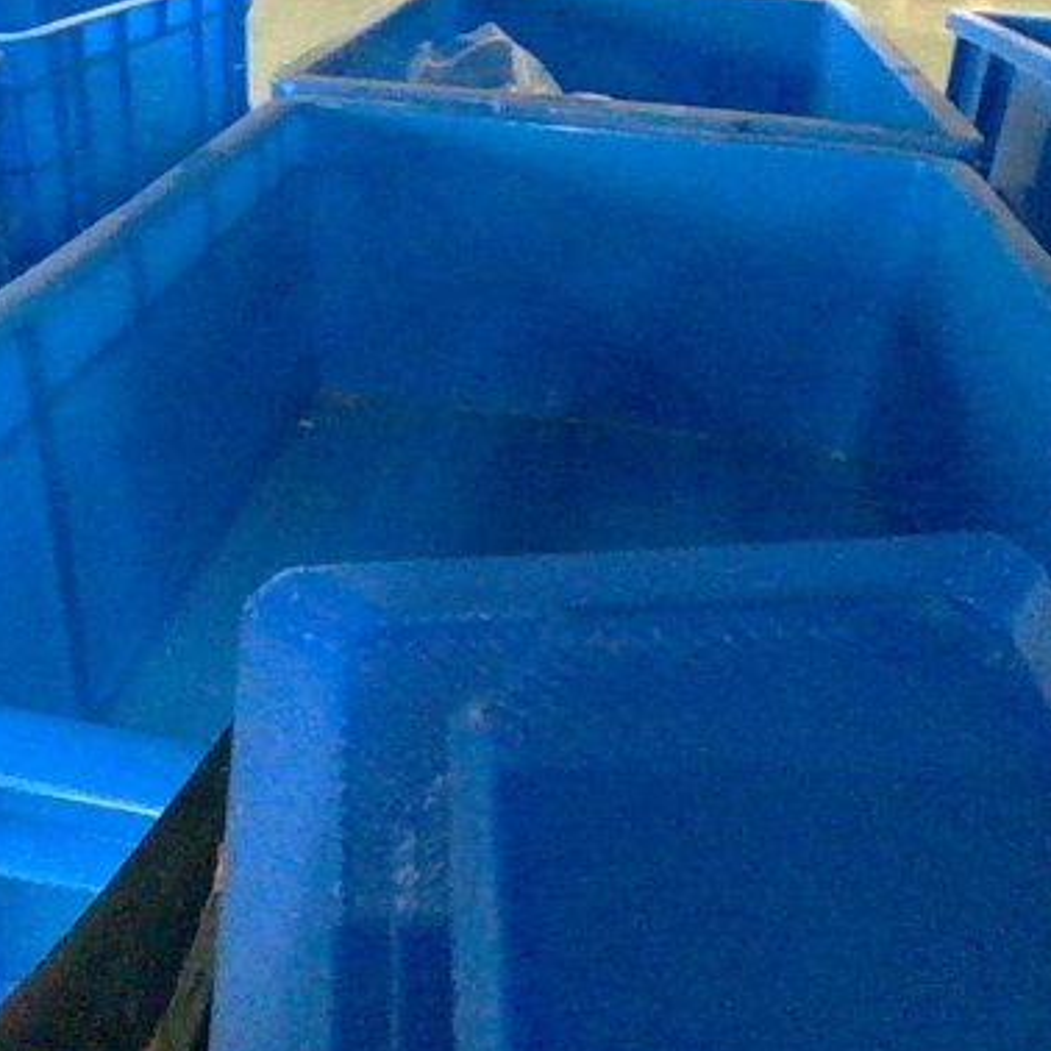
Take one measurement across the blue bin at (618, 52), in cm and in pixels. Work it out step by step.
True size ≈ 34.0 cm
Endpoints: (354, 28), (927, 81)
Size in pixels = √((927 - 354)² + (81 - 28)²) = 575 px
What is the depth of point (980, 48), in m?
0.839
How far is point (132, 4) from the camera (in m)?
0.758
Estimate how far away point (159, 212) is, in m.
0.385
